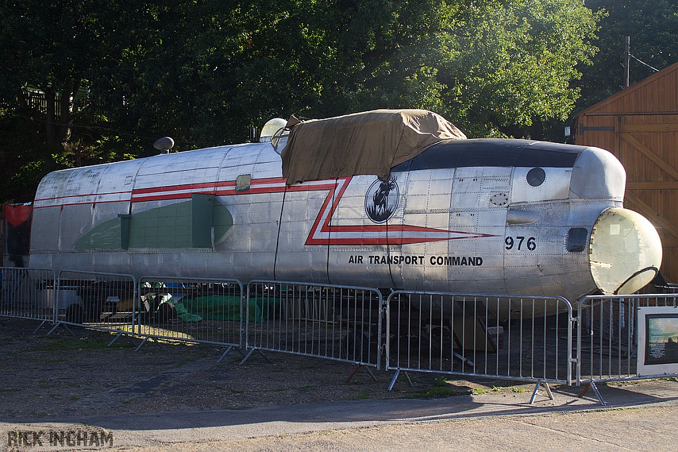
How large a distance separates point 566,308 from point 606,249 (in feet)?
2.90

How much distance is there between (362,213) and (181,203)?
4056 mm

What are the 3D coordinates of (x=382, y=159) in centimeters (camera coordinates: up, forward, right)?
(96, 933, 63)

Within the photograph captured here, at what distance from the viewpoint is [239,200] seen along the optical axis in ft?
36.5

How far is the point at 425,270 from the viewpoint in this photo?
8.76 meters

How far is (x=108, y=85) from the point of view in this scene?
71.7 ft

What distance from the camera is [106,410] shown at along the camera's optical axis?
6898 millimetres

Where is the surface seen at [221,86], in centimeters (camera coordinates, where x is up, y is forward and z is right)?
(473, 2172, -398)

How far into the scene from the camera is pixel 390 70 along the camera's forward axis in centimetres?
2073

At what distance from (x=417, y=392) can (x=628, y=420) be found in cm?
239

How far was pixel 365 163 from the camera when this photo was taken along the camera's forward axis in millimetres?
9500

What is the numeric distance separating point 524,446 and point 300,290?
492 centimetres

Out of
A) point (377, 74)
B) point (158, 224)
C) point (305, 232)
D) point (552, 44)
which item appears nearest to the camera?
point (305, 232)

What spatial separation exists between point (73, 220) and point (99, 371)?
19.5 ft

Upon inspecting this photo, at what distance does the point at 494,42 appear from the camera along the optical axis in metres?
21.0

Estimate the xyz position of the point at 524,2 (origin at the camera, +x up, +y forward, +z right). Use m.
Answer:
(8.06, 23.11, 6.69)

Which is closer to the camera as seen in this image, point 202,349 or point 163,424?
point 163,424

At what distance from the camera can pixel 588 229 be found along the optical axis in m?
7.78

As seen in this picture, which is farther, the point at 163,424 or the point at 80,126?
the point at 80,126

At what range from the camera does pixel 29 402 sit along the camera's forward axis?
7.27m

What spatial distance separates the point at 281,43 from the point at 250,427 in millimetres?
17260

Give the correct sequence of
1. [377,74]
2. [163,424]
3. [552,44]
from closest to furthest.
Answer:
[163,424] < [377,74] < [552,44]

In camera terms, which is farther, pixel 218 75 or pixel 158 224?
pixel 218 75
